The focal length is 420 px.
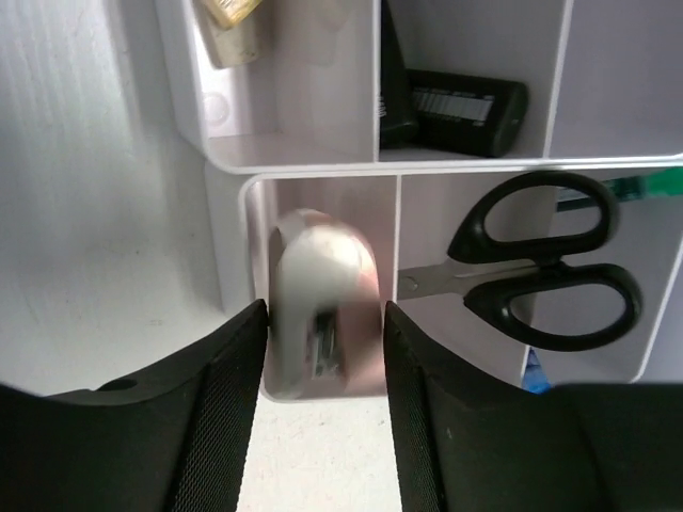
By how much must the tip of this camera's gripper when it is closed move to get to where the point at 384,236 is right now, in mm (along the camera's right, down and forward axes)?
(22, -26, 1)

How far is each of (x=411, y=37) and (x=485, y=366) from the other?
14.2 centimetres

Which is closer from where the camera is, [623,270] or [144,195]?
[623,270]

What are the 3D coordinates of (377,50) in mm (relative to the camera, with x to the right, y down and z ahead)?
(10, -60, 117)

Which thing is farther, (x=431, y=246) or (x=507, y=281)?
(x=431, y=246)

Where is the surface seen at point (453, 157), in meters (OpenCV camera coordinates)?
(0.037, -0.034, 0.137)

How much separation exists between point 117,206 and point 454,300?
15.9 centimetres

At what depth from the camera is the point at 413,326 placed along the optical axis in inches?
4.61

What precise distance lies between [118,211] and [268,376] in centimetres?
10.1

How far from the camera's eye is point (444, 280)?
0.177 m

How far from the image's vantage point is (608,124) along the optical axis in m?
0.147

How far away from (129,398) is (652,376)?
62.2 centimetres

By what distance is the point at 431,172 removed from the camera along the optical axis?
0.133 metres

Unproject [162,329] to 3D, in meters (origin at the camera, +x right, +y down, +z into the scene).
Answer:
(-0.091, 0.034, 0.212)

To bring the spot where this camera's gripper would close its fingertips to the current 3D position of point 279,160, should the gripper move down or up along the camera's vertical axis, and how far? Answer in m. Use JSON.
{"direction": "up", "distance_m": 0.050}

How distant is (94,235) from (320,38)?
12.7 cm

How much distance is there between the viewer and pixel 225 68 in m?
0.181

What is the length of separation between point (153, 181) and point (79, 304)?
2.60 inches

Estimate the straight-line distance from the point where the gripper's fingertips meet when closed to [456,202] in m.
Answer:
0.077

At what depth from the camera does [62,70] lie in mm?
158

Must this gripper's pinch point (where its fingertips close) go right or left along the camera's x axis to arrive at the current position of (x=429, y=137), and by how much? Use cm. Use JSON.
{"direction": "right", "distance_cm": 3.7}

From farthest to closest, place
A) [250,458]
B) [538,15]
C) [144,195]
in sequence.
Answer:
[250,458] → [144,195] → [538,15]

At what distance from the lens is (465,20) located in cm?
14.2

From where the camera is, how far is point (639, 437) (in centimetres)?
3.1

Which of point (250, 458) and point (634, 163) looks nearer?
point (634, 163)

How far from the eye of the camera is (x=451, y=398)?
0.065 metres

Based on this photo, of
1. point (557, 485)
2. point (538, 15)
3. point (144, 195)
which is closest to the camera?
point (557, 485)
